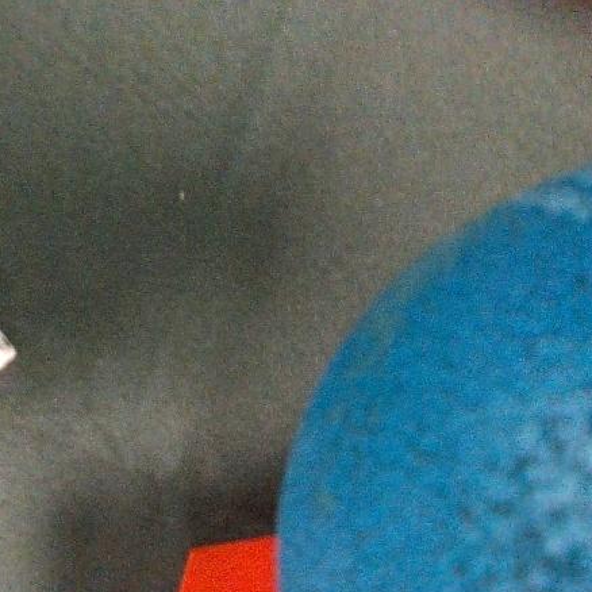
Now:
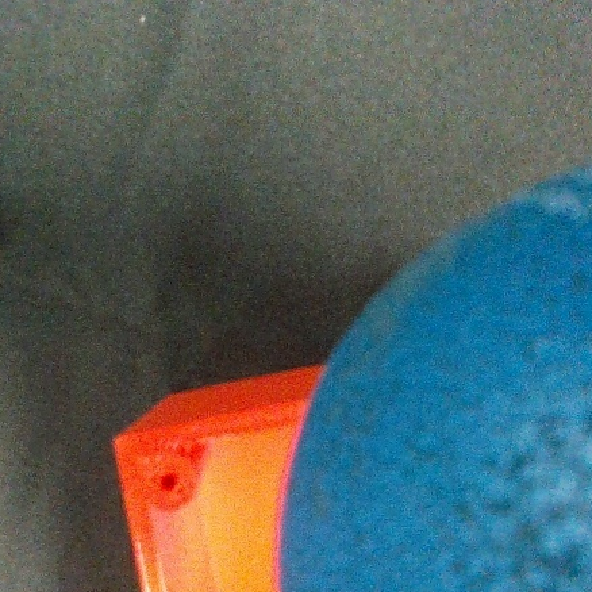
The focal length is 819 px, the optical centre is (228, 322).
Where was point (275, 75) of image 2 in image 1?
[303, 252]
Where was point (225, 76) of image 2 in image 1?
[256, 251]
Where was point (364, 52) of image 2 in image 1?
[387, 234]
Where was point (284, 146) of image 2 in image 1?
[309, 318]
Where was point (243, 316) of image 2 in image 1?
[266, 477]
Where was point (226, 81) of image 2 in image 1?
[257, 256]
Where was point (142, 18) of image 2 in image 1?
[181, 195]
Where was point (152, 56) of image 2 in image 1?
[188, 230]
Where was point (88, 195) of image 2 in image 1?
[123, 357]
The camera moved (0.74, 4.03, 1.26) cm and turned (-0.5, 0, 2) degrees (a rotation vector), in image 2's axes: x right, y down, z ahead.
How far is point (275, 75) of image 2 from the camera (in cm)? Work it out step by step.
Match in image 1: (303, 252)
Lens distortion: small
Corrected for the turn = (303, 252) rotated by (0.5, 0, -2) degrees = (300, 242)
Shift in y = 242 − 75 = 167 px
Pixels from centre = 242 − 322 = -80 px
Depth = (focal length × move down − pixels from centre × move ahead) / shift = (819 × 4.03 − (-80) × 1.26) / 167 = (3300.57 − (-100.8)) / 167 = 3401.37 / 167 = 20.4 cm
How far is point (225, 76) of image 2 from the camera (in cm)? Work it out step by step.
Match in image 1: (256, 251)
Lens distortion: small
Corrected for the turn = (256, 251) rotated by (0.5, 0, -2) degrees = (253, 243)
Shift in y = 243 − 76 = 167 px
Pixels from centre = 243 − 322 = -79 px
Depth = (focal length × move down − pixels from centre × move ahead) / shift = (819 × 4.03 − (-79) × 1.26) / 167 = (3300.57 − (-99.54)) / 167 = 3400.11 / 167 = 20.4 cm
